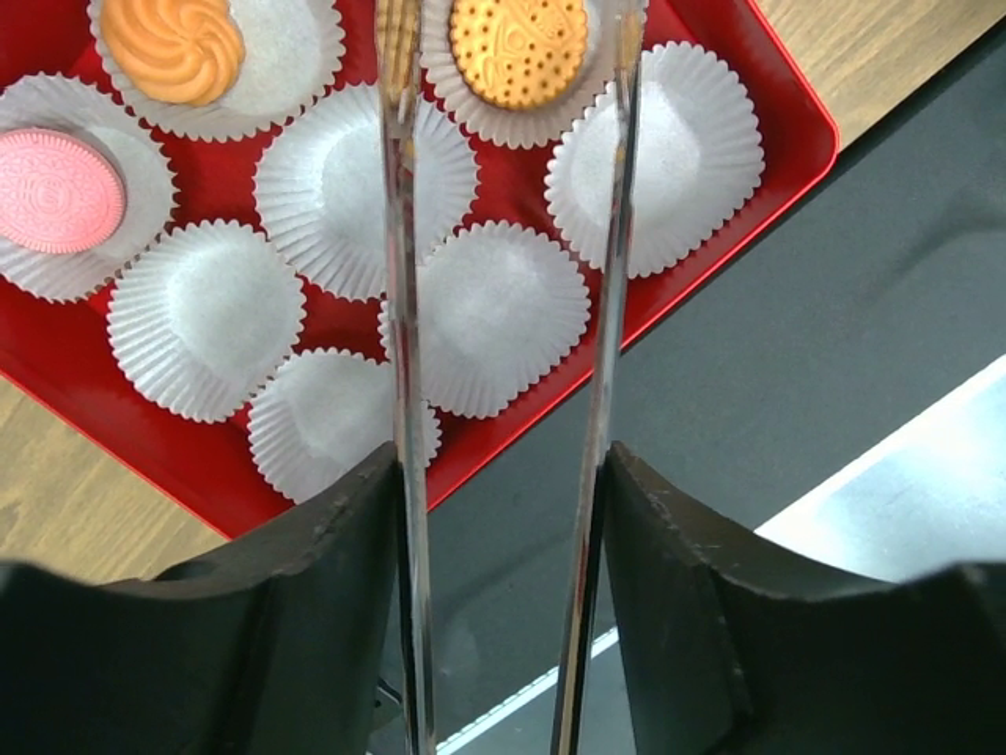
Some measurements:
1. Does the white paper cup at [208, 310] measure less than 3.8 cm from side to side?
No
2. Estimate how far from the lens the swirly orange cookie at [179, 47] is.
20.3 cm
